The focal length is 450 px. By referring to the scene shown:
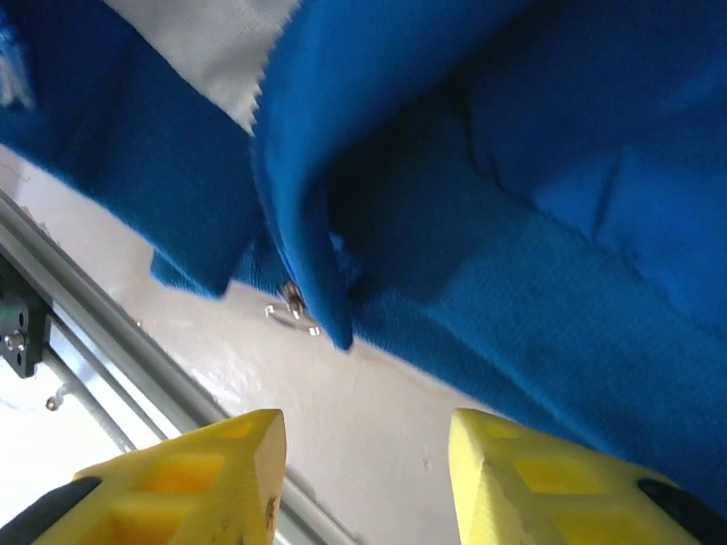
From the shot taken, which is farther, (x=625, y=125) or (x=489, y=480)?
(x=625, y=125)

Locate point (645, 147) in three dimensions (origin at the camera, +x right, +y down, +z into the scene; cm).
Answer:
(5.8, -2.6, 9.0)

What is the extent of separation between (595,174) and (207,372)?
0.601 feet

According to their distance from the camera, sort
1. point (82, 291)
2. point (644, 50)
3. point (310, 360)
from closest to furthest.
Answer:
point (644, 50)
point (310, 360)
point (82, 291)

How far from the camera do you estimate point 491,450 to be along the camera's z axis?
0.237 feet

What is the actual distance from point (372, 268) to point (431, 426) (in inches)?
2.29

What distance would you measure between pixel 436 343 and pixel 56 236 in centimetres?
25.3

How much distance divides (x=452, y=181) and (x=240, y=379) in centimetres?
13.4

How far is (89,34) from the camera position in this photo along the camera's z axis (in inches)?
4.25

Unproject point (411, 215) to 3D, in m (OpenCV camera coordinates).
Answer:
(0.014, -0.016, 0.124)

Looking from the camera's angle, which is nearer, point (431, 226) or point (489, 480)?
point (489, 480)

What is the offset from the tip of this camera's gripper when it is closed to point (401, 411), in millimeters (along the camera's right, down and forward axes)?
(13, 14, 60)

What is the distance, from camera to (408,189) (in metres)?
0.124

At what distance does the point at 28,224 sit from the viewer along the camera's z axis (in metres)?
0.286

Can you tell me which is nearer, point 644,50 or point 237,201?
point 644,50

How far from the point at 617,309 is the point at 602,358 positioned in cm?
1.2

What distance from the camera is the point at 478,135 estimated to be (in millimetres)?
110

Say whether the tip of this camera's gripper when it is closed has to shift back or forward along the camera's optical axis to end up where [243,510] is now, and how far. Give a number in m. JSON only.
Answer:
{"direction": "back", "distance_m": 0.028}

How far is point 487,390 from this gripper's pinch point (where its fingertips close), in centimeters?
4.8

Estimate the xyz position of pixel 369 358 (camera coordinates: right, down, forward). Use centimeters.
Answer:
(0.3, 3.0, 15.7)

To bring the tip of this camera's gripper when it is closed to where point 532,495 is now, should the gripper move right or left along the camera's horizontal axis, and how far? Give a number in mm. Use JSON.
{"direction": "right", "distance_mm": 22}

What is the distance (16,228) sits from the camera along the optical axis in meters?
0.298

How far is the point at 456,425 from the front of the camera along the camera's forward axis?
0.287ft

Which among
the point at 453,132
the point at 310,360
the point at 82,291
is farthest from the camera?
the point at 82,291

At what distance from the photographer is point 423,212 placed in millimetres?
123

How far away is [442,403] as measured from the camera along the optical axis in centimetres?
14.5

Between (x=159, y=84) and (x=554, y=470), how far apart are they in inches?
5.19
